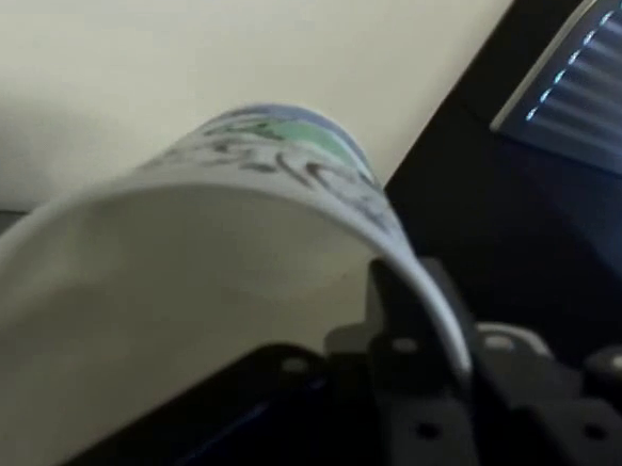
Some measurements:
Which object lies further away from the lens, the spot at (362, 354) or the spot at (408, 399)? spot at (362, 354)
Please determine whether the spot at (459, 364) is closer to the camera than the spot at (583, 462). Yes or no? No
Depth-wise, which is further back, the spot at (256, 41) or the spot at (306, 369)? spot at (256, 41)
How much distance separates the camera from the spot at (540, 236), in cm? 35.9
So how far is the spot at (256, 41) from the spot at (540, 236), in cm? 15.5
